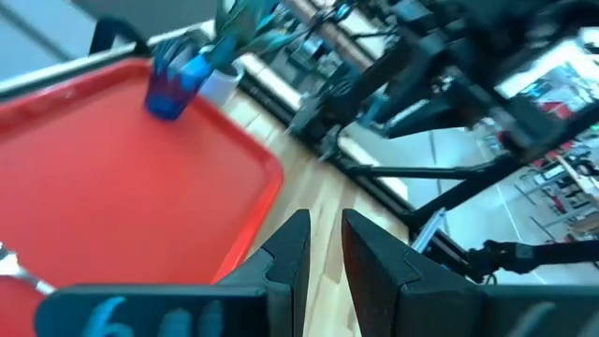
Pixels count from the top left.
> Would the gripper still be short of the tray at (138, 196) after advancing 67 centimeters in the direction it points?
No.
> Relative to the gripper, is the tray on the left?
Yes.
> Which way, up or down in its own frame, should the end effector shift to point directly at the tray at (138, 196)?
Down.
